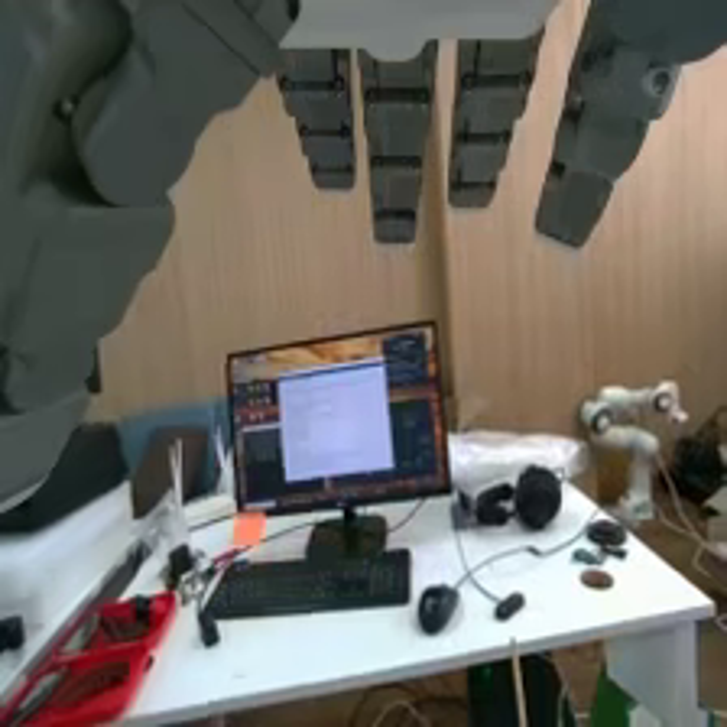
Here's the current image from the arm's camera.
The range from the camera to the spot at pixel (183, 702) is 73.7 cm.
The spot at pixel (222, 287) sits 280.3 cm from the camera.
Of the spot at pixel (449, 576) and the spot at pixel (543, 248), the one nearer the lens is the spot at pixel (449, 576).
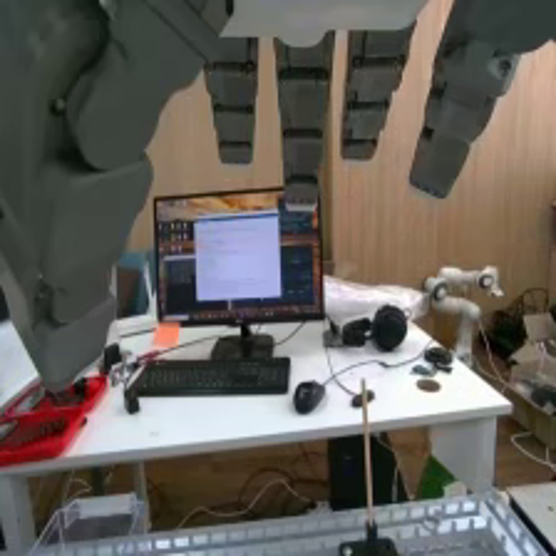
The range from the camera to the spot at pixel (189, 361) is 105.1 cm.
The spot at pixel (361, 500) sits 106.3 cm from the camera.
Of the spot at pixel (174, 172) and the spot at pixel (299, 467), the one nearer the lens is the spot at pixel (299, 467).
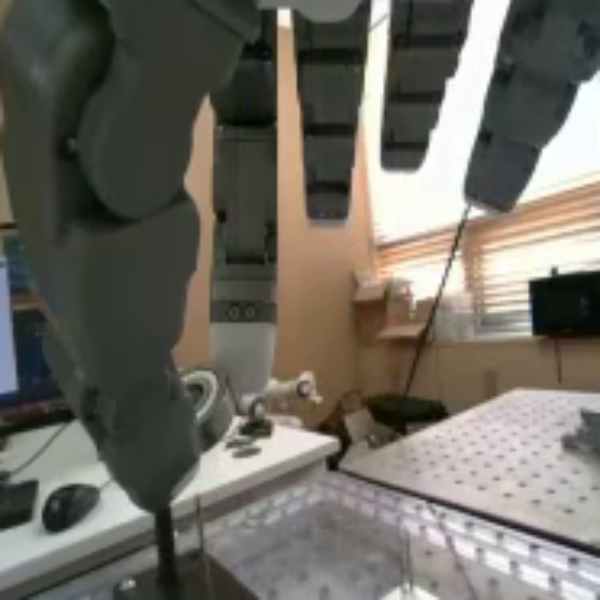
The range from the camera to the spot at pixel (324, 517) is 38.9 cm.
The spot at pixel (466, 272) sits 293.8 cm from the camera.
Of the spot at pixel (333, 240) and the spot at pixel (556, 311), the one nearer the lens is the spot at pixel (556, 311).
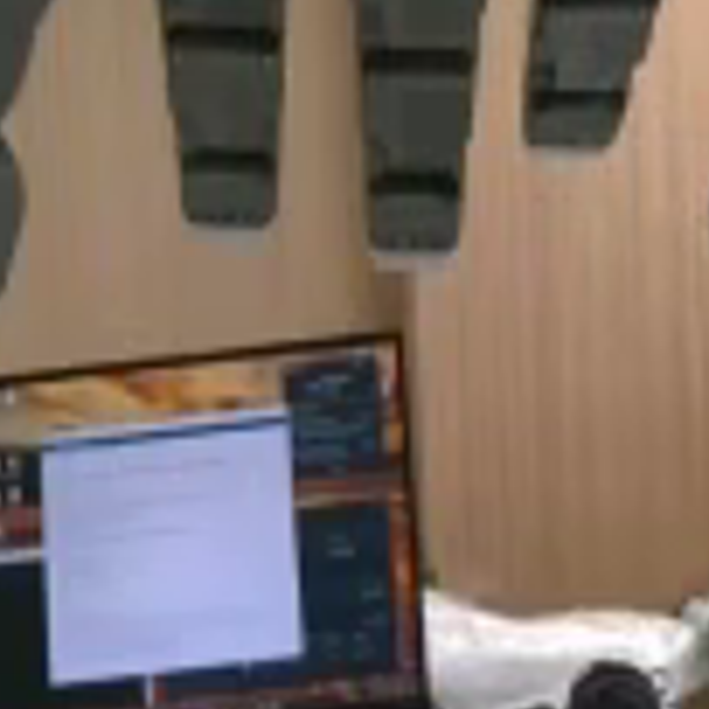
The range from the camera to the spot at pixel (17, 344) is 271.2 cm.
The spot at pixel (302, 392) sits 106.5 cm from the camera.
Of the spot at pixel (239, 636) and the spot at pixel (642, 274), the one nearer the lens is the spot at pixel (239, 636).
